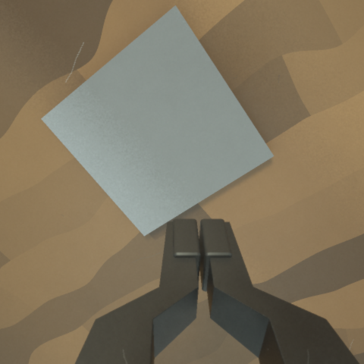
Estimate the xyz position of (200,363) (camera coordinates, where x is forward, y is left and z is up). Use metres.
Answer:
(0.303, -0.017, -0.167)

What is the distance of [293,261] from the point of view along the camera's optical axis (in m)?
0.254

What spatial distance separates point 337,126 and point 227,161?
7.3 cm

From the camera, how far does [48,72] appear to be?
0.203 meters

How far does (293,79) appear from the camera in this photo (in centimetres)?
20.1

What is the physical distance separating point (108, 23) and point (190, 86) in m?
0.061

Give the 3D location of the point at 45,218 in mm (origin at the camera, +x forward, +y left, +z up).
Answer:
(246, 104, -28)

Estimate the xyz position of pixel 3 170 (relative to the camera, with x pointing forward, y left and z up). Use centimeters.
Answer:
(23.0, 12.8, 0.9)

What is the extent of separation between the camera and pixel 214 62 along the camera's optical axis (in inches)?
7.81

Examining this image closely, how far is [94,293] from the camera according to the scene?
273mm

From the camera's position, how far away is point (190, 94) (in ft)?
0.651

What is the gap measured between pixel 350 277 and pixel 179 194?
15.1cm

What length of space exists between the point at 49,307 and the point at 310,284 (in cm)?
21.9

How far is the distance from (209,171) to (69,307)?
17.5 cm

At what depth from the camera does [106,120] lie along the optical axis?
8.12 inches

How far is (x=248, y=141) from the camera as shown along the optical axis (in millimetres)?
209

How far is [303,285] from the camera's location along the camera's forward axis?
0.263m
